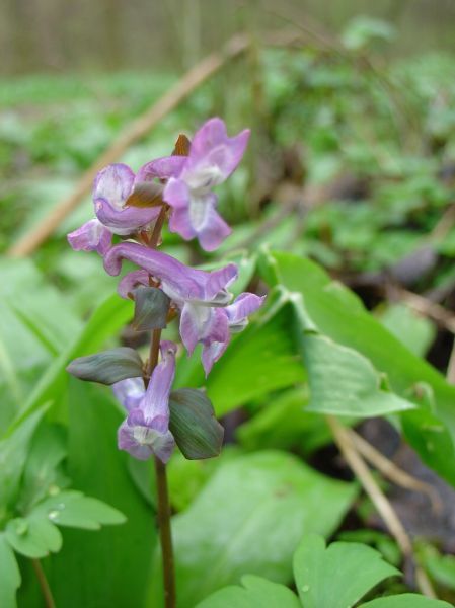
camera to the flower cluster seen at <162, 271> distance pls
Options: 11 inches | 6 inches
6 inches

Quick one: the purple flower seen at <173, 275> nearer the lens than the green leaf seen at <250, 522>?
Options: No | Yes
Yes

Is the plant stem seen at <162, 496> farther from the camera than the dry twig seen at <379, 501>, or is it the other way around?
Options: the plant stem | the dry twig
the dry twig

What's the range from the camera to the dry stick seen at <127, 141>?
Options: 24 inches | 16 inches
16 inches

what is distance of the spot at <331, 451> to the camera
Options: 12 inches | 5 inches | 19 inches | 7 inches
12 inches

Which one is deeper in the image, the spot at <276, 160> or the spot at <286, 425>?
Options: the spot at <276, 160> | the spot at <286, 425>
the spot at <276, 160>

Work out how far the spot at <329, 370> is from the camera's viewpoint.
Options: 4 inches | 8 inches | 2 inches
8 inches

